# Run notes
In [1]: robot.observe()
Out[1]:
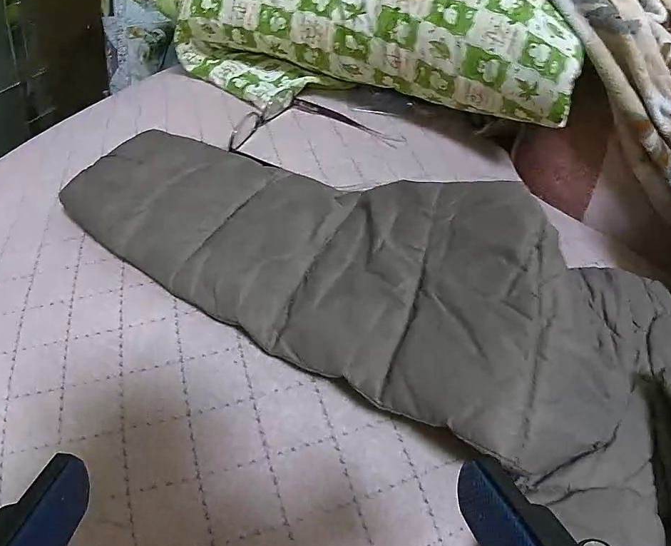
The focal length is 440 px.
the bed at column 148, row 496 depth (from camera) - 17 cm
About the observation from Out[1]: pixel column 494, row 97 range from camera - 40 cm
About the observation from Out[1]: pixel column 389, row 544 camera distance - 17 cm
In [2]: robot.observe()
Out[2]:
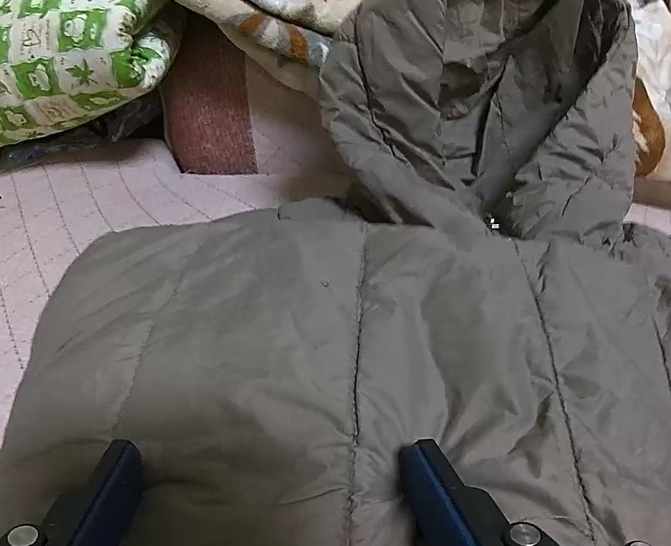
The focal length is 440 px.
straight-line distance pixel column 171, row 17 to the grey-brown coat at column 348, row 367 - 39 cm
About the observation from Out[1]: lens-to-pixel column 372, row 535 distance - 17 cm
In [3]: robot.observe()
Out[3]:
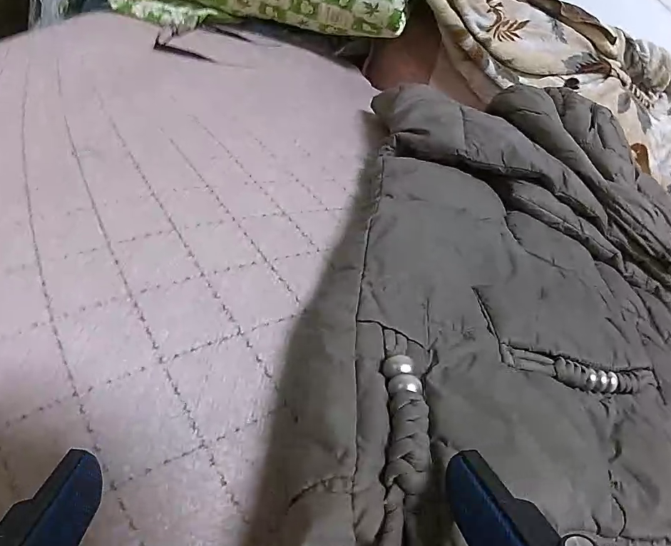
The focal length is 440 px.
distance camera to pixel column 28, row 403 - 12 cm
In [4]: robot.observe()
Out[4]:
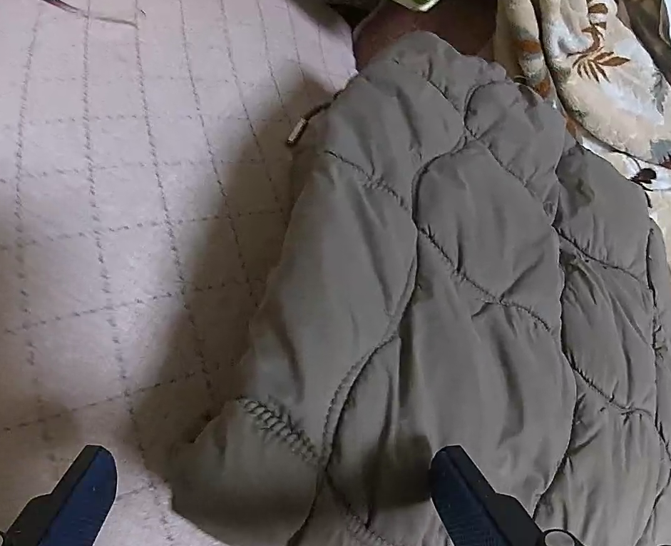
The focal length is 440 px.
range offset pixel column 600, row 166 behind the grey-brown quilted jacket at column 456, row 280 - 10 cm
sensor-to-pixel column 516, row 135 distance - 23 cm
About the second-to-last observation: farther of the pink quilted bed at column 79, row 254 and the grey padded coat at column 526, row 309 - the grey padded coat
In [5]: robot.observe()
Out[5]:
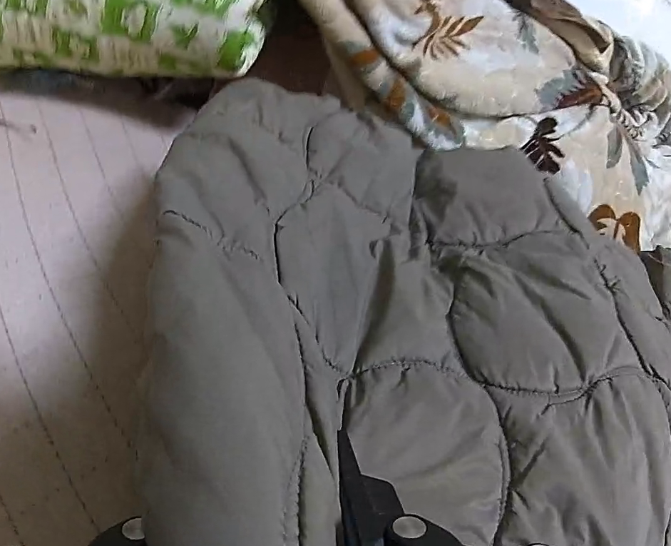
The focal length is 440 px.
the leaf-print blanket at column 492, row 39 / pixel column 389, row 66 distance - 17 cm
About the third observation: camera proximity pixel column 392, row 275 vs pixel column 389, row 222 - pixel column 392, row 275
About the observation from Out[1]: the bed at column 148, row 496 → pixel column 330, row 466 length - 9 cm
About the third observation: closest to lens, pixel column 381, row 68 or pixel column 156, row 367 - pixel column 156, row 367
